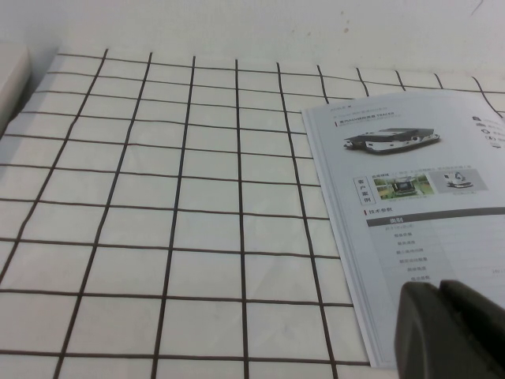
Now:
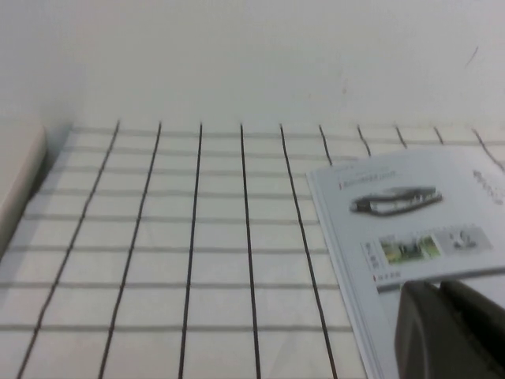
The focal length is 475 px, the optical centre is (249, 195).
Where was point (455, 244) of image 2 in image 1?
[450, 183]
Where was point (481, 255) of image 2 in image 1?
[475, 194]
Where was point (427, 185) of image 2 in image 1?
[425, 127]
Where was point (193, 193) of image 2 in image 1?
[184, 122]
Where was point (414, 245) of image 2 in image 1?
[408, 183]
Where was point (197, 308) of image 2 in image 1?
[184, 231]
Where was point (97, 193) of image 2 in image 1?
[83, 116]
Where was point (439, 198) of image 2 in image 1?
[437, 140]
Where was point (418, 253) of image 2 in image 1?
[411, 191]
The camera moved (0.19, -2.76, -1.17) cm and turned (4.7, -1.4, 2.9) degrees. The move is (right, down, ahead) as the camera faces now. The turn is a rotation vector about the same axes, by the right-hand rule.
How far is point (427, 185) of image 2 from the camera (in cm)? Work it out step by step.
Match in image 1: (425, 127)
Lens distortion: small
Without the rotation = (425, 127) rotated by (-4.7, 1.4, -2.9) degrees = (434, 157)
Parallax in y = 157 - 185 = -28 px
Pixels from centre = 157 - 195 = -38 px
Depth = (focal length × move down - pixels from centre × move ahead) / parallax = (475 × (-2.76) - (-38) × (-1.17)) / (-28) = (-1311 - 44.46) / (-28) = -1355.46 / (-28) = 48.4 cm
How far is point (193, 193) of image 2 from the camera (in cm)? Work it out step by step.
Match in image 1: (184, 122)
Lens distortion: small
Without the rotation = (184, 122) rotated by (-4.7, 1.4, -2.9) degrees = (194, 165)
Parallax in y = 165 - 193 = -28 px
Pixels from centre = 165 - 195 = -30 px
Depth = (focal length × move down - pixels from centre × move ahead) / parallax = (475 × (-2.76) - (-30) × (-1.17)) / (-28) = (-1311 - 35.1) / (-28) = -1346.1 / (-28) = 48.1 cm
